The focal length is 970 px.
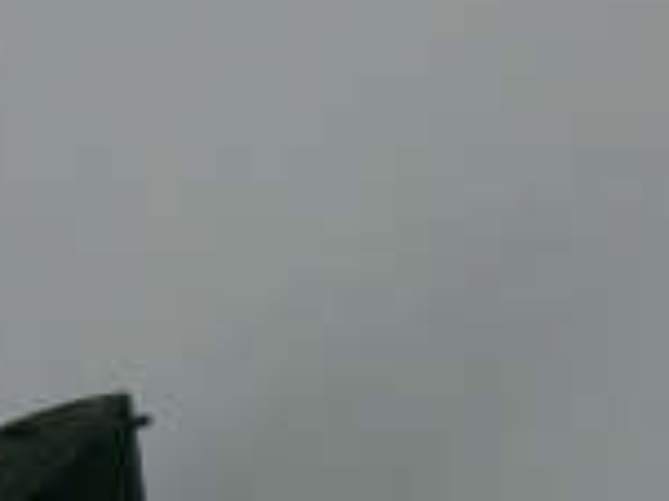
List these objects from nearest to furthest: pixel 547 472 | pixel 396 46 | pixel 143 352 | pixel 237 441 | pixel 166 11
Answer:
1. pixel 547 472
2. pixel 237 441
3. pixel 143 352
4. pixel 396 46
5. pixel 166 11

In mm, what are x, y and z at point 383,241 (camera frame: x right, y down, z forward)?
(12, -2, 224)

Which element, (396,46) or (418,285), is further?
(396,46)

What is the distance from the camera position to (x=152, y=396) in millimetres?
209

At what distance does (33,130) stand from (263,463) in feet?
0.43

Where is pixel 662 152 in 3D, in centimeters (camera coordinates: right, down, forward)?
(7.7, -2.4, 22.2)

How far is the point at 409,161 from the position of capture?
0.24 metres

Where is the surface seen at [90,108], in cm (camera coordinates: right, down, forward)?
(-6.3, -3.7, 28.0)

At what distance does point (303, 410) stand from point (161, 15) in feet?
0.50

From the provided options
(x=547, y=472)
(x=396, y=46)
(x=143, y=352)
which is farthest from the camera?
(x=396, y=46)

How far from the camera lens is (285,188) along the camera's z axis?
242mm

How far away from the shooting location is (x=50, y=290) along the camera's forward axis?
237mm

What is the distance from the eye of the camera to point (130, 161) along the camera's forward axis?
0.26 m

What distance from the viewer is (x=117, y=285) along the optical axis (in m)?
0.23

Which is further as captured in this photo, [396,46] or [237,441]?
[396,46]

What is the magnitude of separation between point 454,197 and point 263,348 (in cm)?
5.7

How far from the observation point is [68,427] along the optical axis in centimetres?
8.9

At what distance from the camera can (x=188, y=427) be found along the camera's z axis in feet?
0.66

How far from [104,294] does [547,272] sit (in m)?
0.10

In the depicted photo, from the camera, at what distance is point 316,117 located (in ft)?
0.84

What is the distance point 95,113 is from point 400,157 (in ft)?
0.29

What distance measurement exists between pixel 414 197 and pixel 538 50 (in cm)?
5.9

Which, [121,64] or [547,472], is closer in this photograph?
[547,472]
